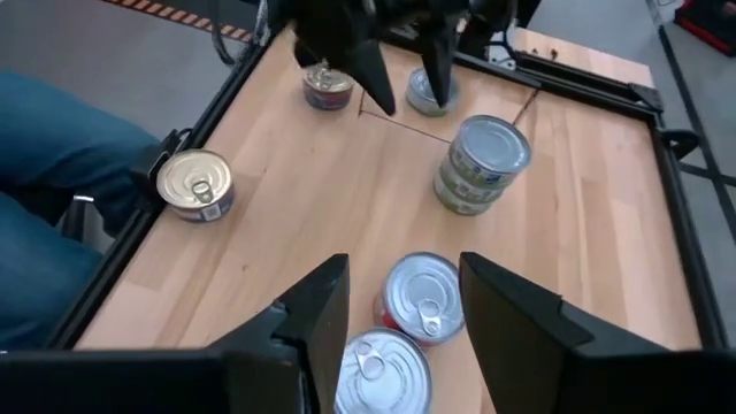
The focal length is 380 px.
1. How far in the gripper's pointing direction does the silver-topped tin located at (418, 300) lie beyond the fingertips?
20 centimeters
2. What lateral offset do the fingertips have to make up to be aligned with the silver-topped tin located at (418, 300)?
Right by 4 centimeters
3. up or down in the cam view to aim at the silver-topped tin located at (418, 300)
Down
